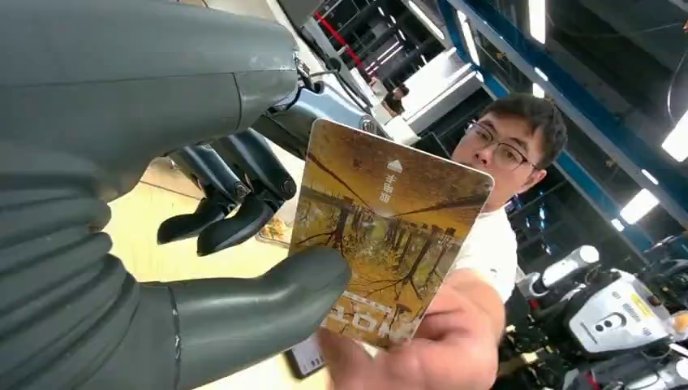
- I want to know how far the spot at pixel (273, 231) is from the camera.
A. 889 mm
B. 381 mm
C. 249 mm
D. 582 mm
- D.
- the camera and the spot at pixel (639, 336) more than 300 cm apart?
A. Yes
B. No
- B.
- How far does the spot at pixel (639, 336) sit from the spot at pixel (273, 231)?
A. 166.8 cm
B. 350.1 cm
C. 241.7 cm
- A.
